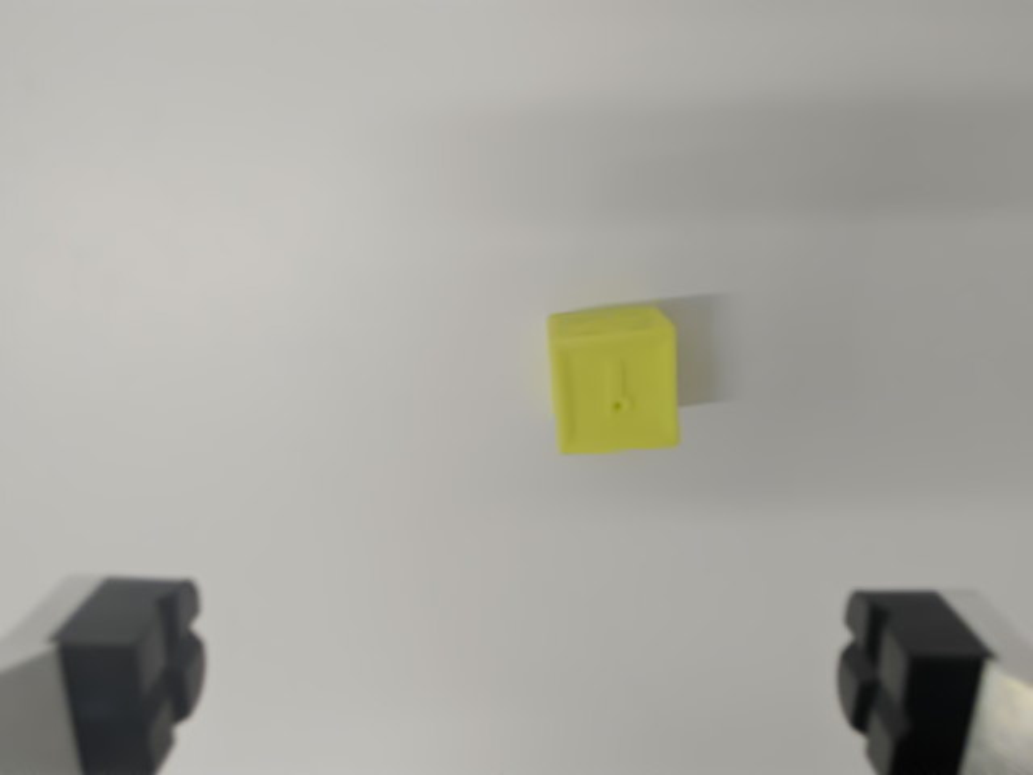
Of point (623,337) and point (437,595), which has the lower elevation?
It's point (437,595).
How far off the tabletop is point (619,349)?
Its height is 46 millimetres.
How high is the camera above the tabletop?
The camera is at 392 millimetres.
